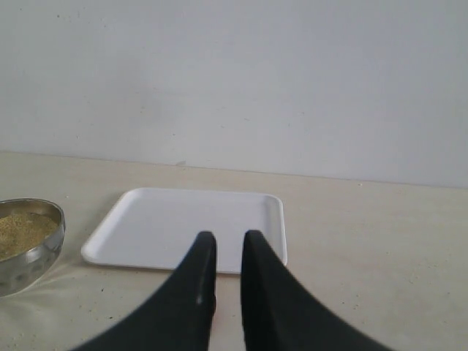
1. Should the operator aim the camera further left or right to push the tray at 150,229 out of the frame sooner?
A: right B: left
A
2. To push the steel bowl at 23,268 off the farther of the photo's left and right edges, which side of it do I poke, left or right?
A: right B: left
B
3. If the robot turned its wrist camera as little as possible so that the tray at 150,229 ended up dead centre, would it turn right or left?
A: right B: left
B
